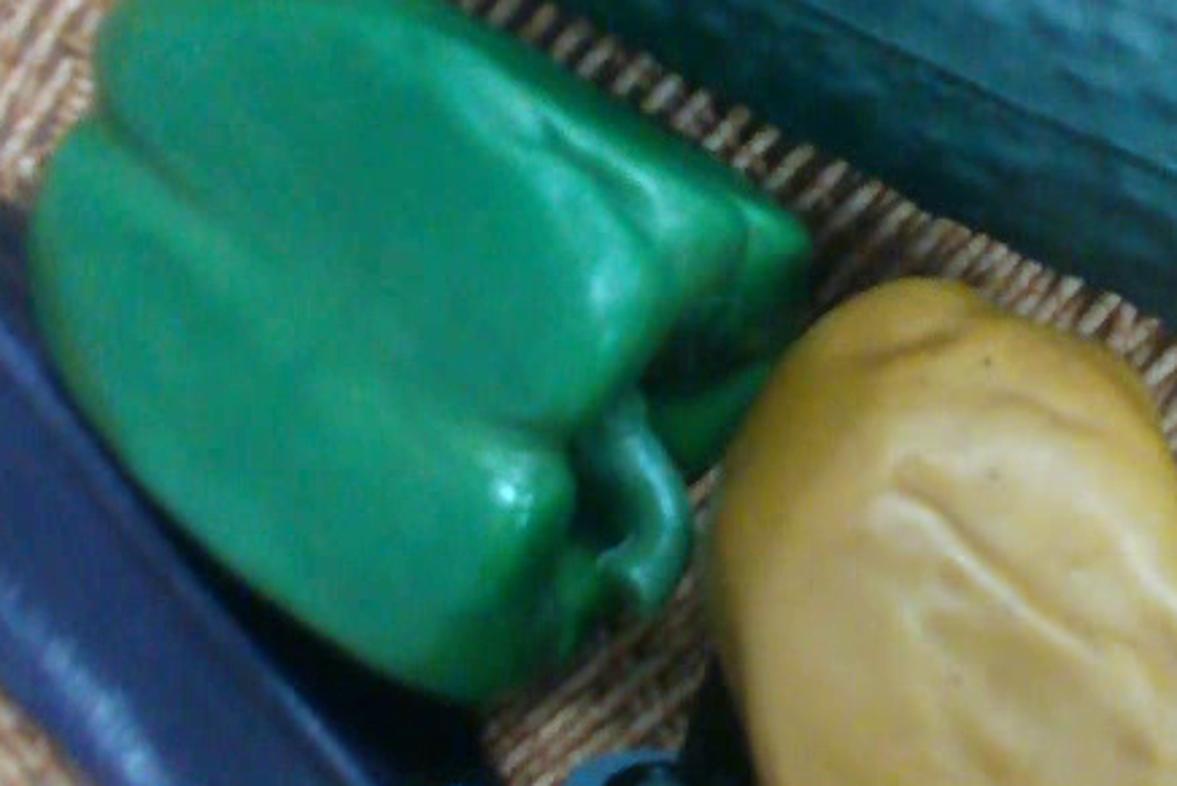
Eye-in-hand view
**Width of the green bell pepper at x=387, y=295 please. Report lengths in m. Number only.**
0.079

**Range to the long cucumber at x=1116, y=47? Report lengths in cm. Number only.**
16.3

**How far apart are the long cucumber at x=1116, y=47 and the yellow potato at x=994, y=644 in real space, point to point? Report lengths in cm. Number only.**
6.5

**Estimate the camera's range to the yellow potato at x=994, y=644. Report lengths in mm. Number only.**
133

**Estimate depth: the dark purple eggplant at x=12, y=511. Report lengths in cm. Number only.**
19.2

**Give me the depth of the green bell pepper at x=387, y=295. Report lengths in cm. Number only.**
17.2

